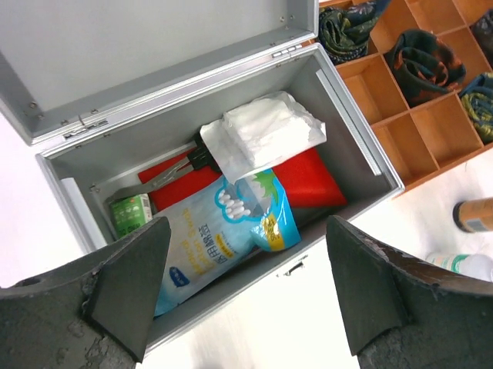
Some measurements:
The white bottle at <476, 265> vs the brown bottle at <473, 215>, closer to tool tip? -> white bottle
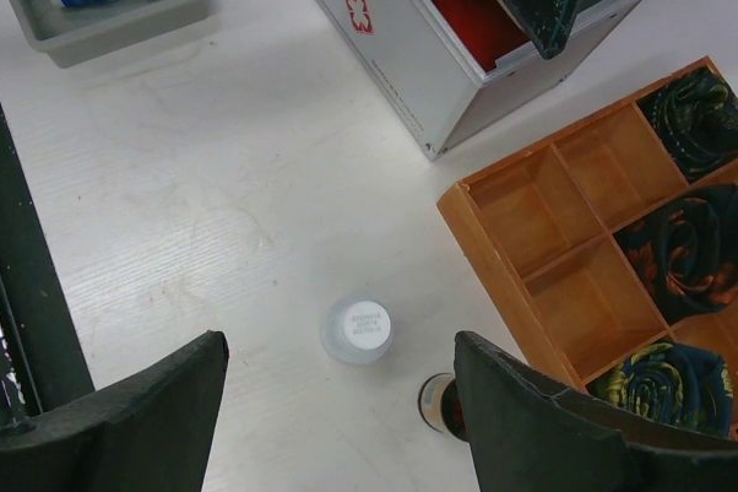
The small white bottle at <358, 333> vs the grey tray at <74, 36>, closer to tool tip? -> small white bottle
